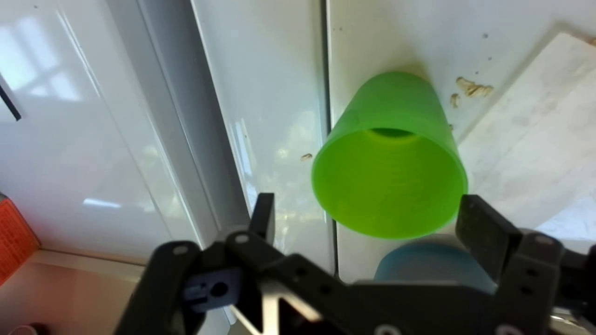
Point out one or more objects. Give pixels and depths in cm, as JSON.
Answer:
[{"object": "cup", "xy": [396, 105], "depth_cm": 16.7}]

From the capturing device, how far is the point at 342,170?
0.199 m

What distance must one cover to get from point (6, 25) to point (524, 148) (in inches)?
15.50

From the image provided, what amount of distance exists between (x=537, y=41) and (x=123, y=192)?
1.253 ft

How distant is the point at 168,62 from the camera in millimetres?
304

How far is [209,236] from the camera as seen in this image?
41.1 centimetres

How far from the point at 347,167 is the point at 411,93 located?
5.4 cm

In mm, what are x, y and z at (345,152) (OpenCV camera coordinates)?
(27, -10, 206)

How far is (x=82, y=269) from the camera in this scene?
468mm

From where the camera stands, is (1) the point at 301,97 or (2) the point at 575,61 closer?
(2) the point at 575,61

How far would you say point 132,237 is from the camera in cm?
42.2

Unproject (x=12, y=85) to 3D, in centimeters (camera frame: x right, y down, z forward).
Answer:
(-25.9, -7.5, 30.7)

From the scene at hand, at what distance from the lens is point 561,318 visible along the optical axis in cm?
33.7

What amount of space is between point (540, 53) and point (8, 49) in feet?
1.267

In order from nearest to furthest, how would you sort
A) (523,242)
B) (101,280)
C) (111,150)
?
(523,242) < (111,150) < (101,280)

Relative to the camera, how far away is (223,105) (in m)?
0.267

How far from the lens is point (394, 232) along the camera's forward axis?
0.191 metres

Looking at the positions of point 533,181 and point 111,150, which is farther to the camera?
point 111,150
